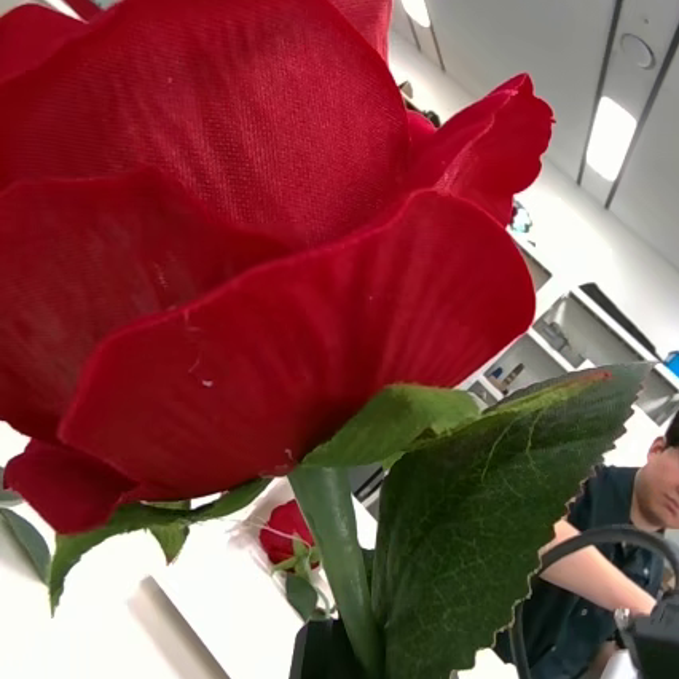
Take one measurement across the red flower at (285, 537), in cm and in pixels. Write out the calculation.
Real size ≈ 5.5 cm
Edges: (272, 511), (294, 554)
Size in the image = √((294 - 272)² + (554 - 511)²) = 48 px
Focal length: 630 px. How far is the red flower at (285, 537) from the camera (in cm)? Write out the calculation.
Depth = focal length × real size / size in the image = 630 × 5.5 / 48 = 72.2 cm
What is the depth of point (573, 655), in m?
1.11
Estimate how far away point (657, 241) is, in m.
5.20
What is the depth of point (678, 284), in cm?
524.9
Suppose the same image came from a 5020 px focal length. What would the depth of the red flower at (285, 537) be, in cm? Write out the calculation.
Depth = focal length × real size / size in the image = 5020 × 5.5 / 48 = 575.2 cm
